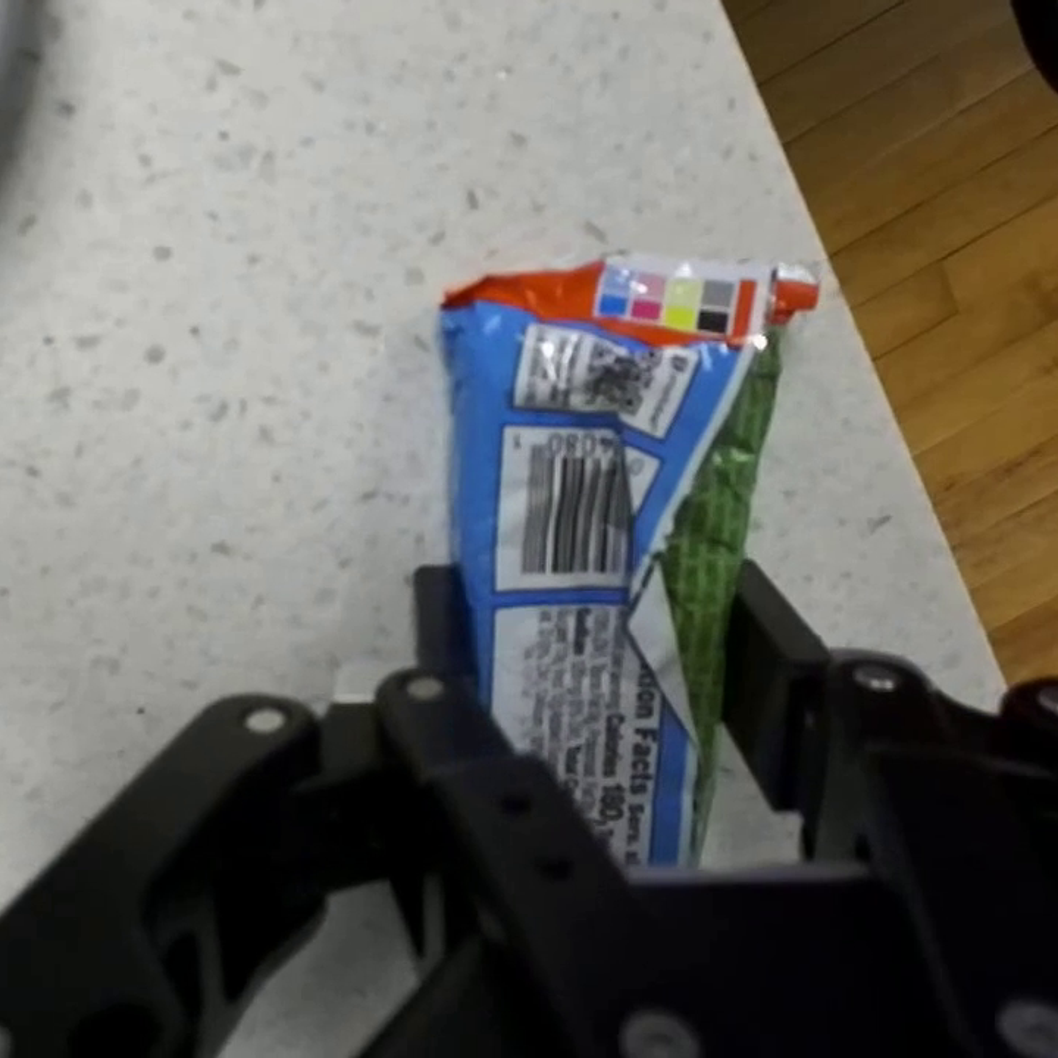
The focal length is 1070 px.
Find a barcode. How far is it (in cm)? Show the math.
Pixel: (576, 541)
Opposite edges: (574, 574), (579, 453)
Span in the image = √((579 - 574)² + (574 - 453)²) = 121 px
Physical span ≈ 1.6 cm
Depth = focal length × physical span / span in the image = 1070 × 1.6 / 121 = 14.1 cm
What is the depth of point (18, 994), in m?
0.082
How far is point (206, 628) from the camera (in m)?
0.168
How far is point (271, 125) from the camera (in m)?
0.147
